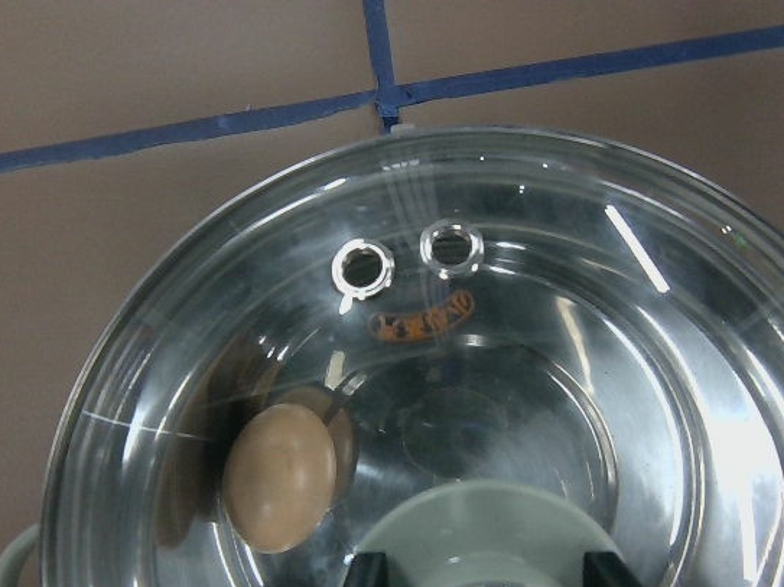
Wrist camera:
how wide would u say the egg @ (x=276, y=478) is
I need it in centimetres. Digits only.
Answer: 4.1
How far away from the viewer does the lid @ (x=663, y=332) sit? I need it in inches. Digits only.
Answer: 9.3
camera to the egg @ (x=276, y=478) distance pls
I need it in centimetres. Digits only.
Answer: 24.7
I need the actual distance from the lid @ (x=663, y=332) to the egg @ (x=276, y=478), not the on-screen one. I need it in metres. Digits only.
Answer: 0.150
